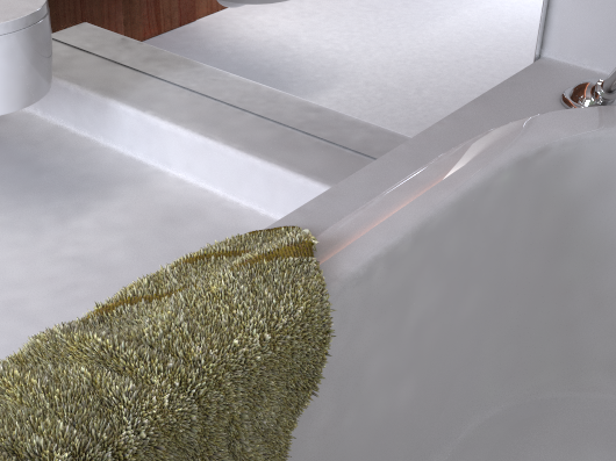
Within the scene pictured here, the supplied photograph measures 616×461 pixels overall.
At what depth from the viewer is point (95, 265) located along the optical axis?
6.89ft

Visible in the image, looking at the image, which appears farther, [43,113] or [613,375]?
[43,113]

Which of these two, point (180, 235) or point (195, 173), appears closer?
point (180, 235)

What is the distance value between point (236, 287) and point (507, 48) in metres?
0.99

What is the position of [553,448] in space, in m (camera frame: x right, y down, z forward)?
(0.38, 0.33, 1.57)

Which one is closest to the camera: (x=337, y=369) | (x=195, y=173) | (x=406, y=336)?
(x=337, y=369)

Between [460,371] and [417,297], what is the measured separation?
0.23m

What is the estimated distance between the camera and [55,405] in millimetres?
978

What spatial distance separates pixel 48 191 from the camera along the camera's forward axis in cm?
235

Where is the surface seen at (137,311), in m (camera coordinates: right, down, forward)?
(-0.19, 0.09, 1.14)

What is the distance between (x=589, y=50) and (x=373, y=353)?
0.82 metres

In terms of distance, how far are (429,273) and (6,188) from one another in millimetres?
1301

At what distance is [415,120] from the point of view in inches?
84.0

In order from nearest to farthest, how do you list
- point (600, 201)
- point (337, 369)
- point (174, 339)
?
point (174, 339) → point (337, 369) → point (600, 201)

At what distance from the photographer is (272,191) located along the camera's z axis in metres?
2.25

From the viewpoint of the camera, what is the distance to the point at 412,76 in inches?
82.4

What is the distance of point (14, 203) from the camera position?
230 cm

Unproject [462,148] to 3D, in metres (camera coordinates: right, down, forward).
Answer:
(0.23, -0.12, 1.52)

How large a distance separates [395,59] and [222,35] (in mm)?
477

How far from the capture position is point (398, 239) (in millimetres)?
1306

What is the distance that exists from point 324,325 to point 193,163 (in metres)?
1.28

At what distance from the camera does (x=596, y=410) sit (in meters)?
1.65

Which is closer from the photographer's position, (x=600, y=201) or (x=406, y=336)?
(x=406, y=336)
